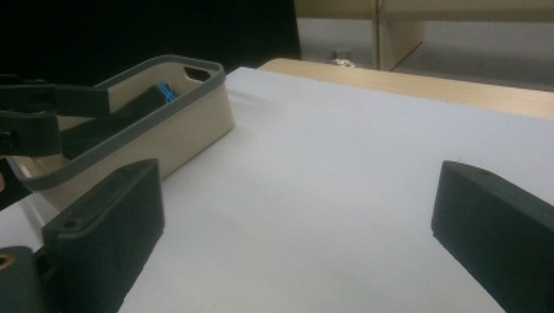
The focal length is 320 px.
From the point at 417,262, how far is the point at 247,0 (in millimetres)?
1046

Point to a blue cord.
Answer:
(165, 90)

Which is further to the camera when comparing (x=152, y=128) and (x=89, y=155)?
(x=152, y=128)

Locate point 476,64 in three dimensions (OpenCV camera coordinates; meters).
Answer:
(1.135, -0.525, 1.824)

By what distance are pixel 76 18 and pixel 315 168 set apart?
2.494 ft

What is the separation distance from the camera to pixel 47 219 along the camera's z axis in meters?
0.38

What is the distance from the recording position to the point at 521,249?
5.8 centimetres

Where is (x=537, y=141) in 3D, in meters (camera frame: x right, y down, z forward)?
(0.265, -0.015, 0.328)

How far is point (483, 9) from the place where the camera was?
1.34 metres

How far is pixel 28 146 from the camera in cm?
16.3

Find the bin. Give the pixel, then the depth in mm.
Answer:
(178, 130), 388 mm

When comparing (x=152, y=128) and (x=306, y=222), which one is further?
(x=152, y=128)

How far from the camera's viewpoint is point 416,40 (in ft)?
6.81

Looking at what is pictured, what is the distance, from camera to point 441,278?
0.24 metres

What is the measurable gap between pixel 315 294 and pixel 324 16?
1866 millimetres

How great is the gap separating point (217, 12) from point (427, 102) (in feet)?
2.66

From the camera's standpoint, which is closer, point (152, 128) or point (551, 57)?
point (152, 128)

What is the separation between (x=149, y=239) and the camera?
0.277 ft

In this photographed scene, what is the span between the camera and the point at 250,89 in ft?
1.82
